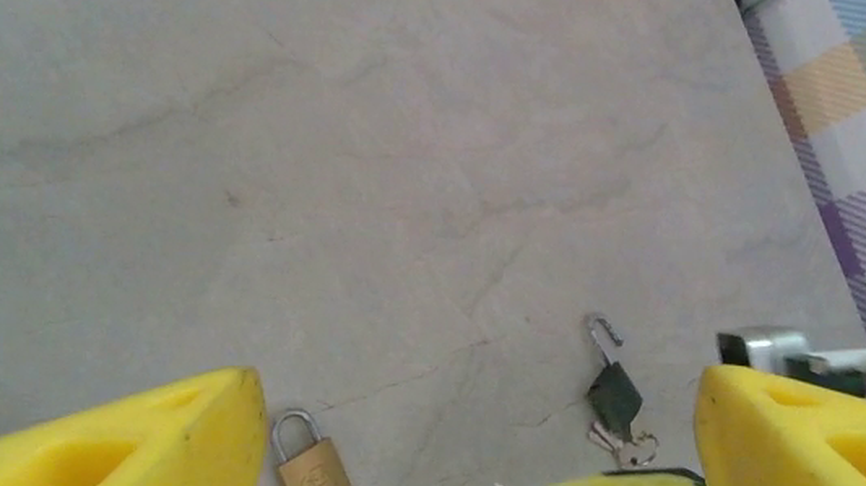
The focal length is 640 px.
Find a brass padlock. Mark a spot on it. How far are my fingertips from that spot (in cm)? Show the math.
Where the fingertips would meet: pixel (480, 401), depth ≈ 9.3 cm
Brass padlock: pixel (312, 475), depth ≈ 25.7 cm
Ahead = object depth - fingertip depth = 25.7 - 9.3 = 16.4 cm
Right of the fingertips ≈ -6.7 cm
Down from the fingertips ≈ 9.3 cm
Total distance = √(ahead² + right² + down²) = √(16.4² + (-6.7)² + 9.3²) = 20.0 cm
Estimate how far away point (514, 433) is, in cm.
33.4
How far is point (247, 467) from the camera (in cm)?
8.7
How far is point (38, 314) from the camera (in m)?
0.23
